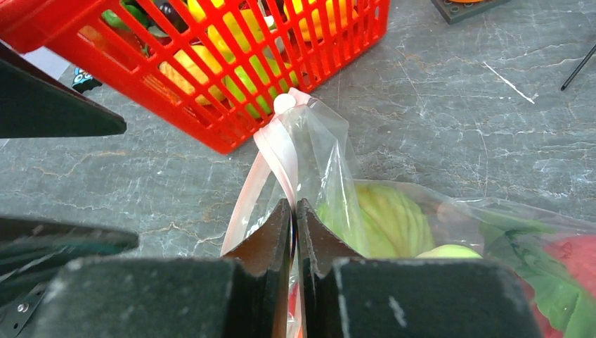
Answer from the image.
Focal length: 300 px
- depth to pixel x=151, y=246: 358 millimetres
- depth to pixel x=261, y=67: 309 millimetres
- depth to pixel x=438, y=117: 318 millimetres
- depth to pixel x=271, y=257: 78 millimetres
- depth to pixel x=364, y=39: 349 millimetres
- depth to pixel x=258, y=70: 311 millimetres
